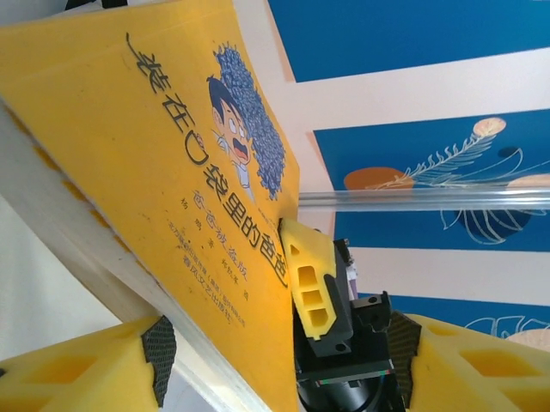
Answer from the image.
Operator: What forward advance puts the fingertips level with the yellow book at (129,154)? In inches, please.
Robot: 0.5in
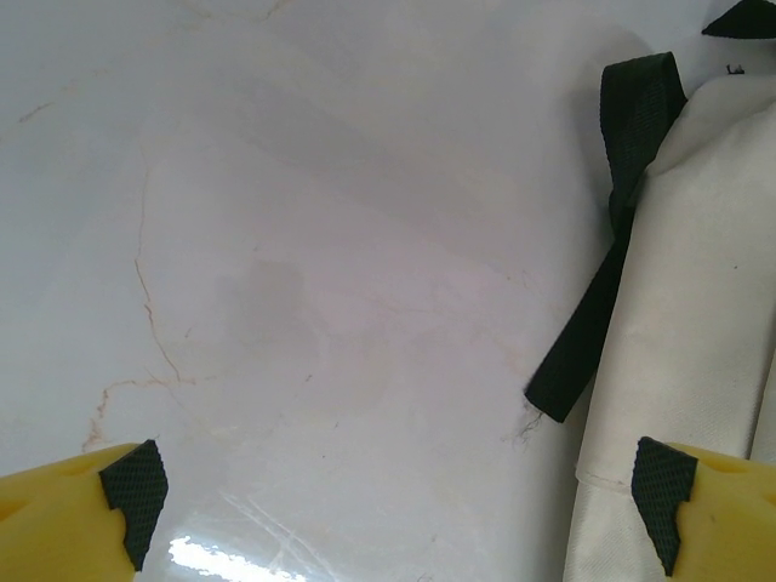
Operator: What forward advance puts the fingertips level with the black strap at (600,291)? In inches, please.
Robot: 5.2in
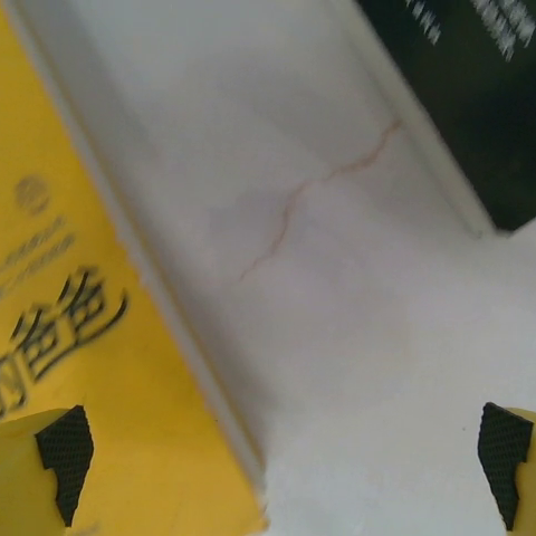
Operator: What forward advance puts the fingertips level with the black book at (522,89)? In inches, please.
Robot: 2.3in
